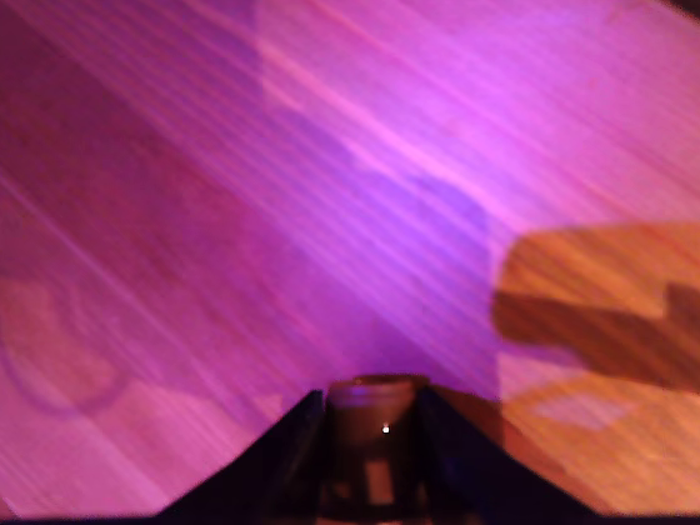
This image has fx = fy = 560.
Does the gap between the lens and the capsule @ (375, 446) exceed 20 centimeters?
Answer: no
Depth-wise, which is further back, the spot at (618, 321) or the spot at (66, 255)? Tell me briefly.
Answer: I think the spot at (66, 255).
I'm wondering how far the spot at (235, 13) is from the spot at (494, 341). Give it in centimeters. Tell me briefly.
Answer: Estimated: 10 centimeters.
Report the depth value at the spot at (409, 348). Give it in centimeters. Tell me briefly.
Answer: 14 centimeters.
The spot at (481, 6) or the spot at (235, 13), which one's closer? Tell me briefly.
Answer: The spot at (481, 6) is the nearer one.
i need the depth for the spot at (275, 370)
Give it in centimeters. Tell me briefly.
Answer: 15 centimeters or so.
